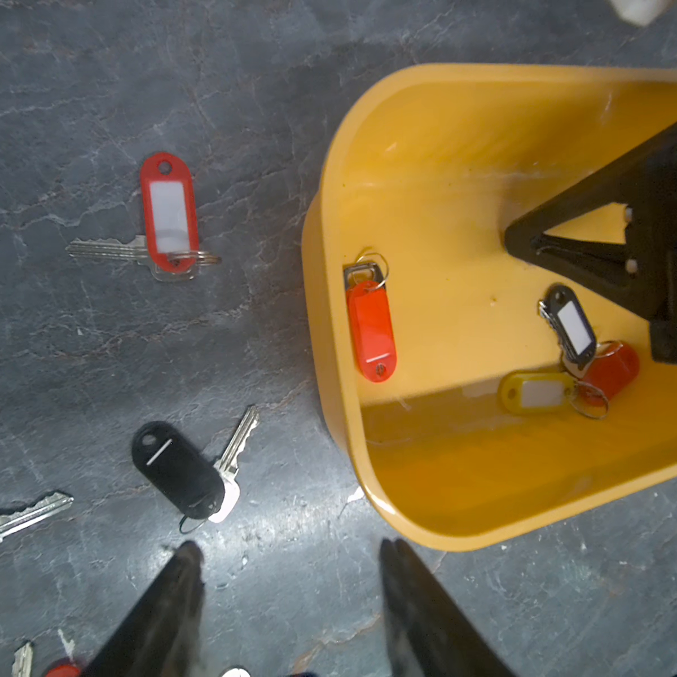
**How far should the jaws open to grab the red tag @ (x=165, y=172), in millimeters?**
22 mm

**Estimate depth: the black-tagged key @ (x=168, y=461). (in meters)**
0.170 m

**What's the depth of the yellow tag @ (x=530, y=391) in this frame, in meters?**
0.219 m

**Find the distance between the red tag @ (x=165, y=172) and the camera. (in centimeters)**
16.9 cm

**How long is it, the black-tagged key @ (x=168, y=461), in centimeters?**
5.0 cm

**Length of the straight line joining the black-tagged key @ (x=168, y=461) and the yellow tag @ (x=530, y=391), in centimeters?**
20.1 cm

